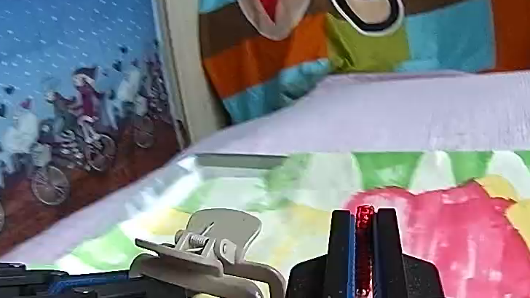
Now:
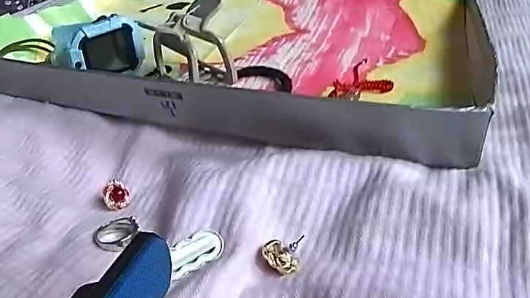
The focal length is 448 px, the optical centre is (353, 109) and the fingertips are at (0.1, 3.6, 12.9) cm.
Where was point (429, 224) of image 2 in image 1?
out of view
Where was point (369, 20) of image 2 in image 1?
[473, 248]
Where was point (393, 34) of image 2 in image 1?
[505, 270]
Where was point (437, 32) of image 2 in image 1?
out of view
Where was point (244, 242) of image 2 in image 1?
out of view
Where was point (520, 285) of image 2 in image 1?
out of view
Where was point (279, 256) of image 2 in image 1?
out of view
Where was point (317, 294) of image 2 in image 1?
out of view
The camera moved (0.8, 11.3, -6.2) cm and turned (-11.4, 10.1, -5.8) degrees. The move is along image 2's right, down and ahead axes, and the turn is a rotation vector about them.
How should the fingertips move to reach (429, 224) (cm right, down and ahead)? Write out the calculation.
Match in image 1: out of view, so can't triangulate
Depth ≈ 17.3 cm
Right of the camera ≈ 3.0 cm
Down from the camera ≈ 4.6 cm
From the fingertips = (right, down, depth) - fingertips = (3.0, 4.6, 17.3) - (0.1, 3.6, 12.9) = (2.9, 1.0, 4.4) cm
If I closed now, would that point be between the fingertips? no
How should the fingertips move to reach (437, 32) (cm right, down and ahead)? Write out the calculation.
Match in image 1: out of view, so can't triangulate
Depth ≈ 35.3 cm
Right of the camera ≈ 6.8 cm
Down from the camera ≈ -6.2 cm
From the fingertips = (right, down, depth) - fingertips = (6.8, -6.2, 35.3) - (0.1, 3.6, 12.9) = (6.7, -9.8, 22.4) cm
If I closed now, would that point be between the fingertips? no
